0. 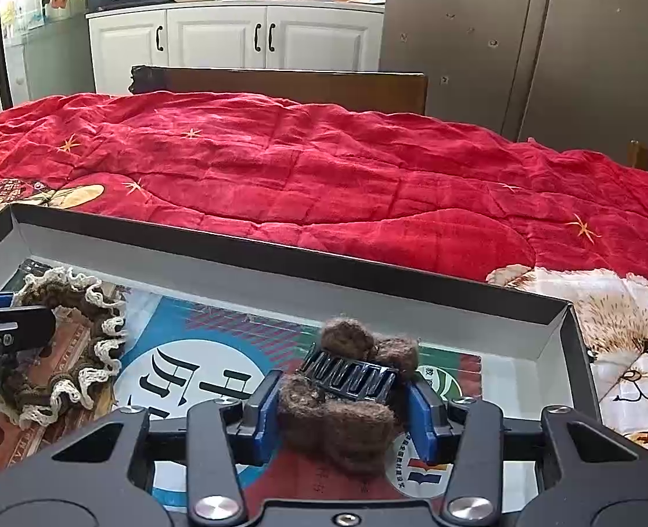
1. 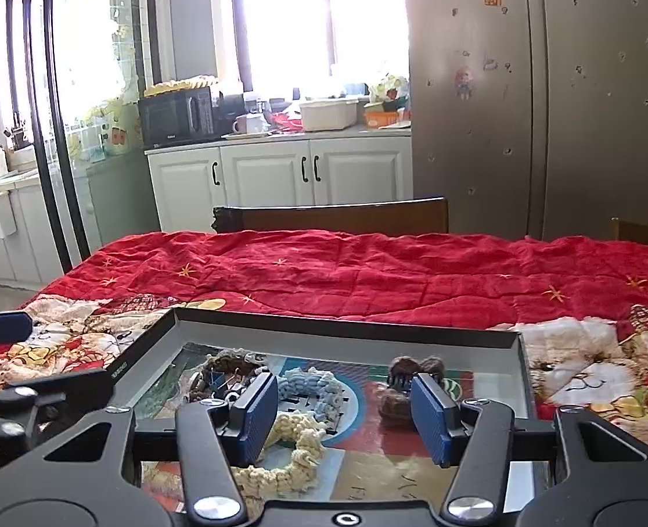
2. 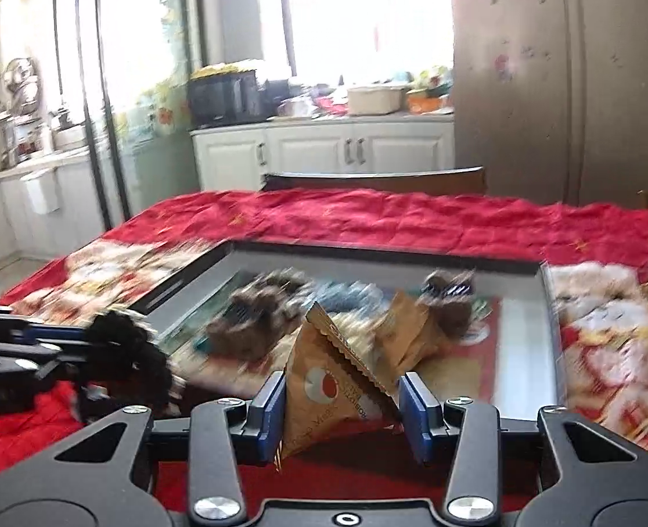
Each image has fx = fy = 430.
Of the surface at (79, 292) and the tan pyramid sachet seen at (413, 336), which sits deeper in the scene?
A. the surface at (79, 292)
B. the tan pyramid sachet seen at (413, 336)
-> A
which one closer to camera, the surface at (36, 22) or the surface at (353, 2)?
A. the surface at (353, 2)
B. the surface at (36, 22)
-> A
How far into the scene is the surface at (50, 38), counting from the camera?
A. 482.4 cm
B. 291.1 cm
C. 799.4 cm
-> B
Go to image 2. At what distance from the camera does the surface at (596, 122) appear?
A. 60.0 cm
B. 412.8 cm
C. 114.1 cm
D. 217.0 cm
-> C
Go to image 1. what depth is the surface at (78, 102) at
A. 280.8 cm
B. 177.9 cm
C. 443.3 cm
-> B
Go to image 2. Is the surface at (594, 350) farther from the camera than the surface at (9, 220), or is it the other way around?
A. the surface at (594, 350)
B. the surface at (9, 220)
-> B
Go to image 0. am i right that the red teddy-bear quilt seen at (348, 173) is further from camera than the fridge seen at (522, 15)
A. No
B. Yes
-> A
